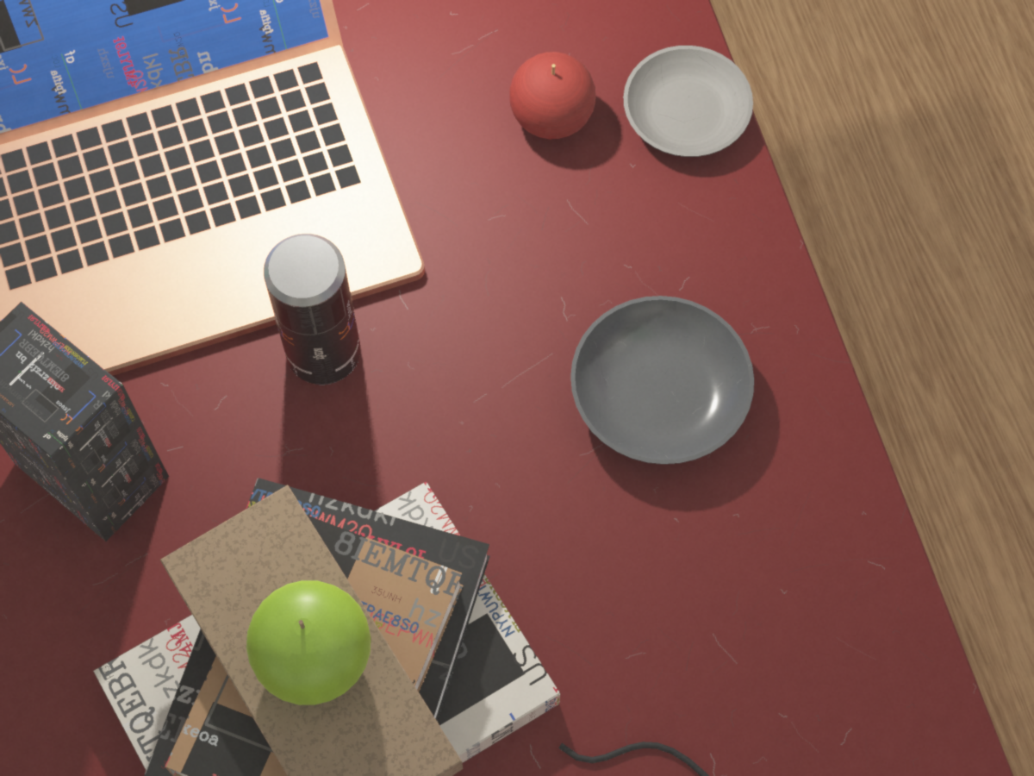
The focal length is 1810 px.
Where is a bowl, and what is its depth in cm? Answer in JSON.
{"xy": [688, 100], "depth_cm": 136.5}
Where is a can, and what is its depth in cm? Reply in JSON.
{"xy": [313, 308], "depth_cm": 116.0}
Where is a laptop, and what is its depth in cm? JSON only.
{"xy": [181, 168], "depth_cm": 133.2}
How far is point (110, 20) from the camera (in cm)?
130.6
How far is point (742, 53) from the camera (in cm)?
233.3
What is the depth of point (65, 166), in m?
1.331
